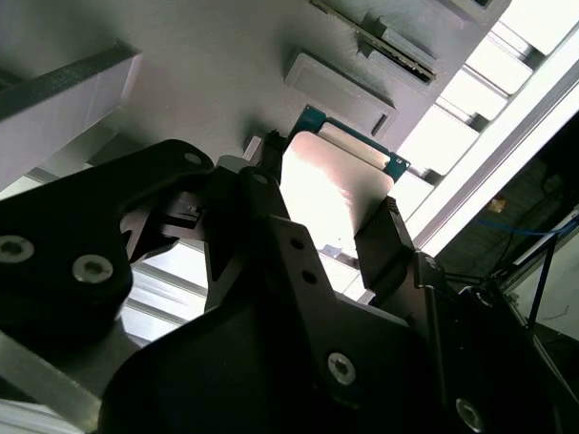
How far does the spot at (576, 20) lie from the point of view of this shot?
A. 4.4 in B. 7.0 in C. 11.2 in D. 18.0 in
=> B
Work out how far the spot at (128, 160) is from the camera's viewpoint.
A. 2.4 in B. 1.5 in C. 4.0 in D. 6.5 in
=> C
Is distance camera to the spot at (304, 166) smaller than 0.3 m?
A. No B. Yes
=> B
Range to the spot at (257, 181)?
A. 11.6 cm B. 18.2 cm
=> A
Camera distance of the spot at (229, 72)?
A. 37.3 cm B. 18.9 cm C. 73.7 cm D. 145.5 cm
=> B
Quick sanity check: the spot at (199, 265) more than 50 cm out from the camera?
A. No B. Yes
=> A
